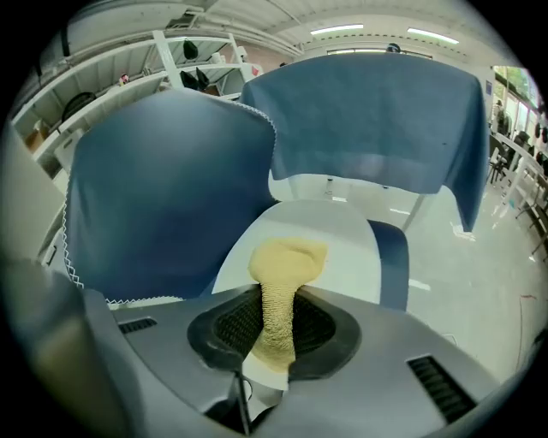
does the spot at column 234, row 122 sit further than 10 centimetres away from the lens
yes
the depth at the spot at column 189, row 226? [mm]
225
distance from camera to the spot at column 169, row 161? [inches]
7.2
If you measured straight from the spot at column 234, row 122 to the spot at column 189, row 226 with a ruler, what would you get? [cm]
24.5
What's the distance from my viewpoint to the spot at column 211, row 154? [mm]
234
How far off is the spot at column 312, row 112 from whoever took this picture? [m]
0.266
